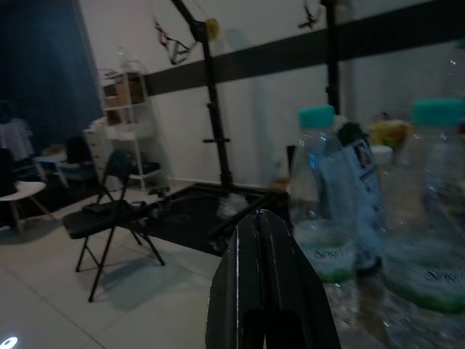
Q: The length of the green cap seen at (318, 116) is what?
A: 3 cm
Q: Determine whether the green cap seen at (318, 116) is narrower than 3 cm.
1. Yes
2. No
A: 1
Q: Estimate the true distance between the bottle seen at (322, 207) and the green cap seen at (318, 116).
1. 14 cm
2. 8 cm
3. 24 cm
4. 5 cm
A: 2
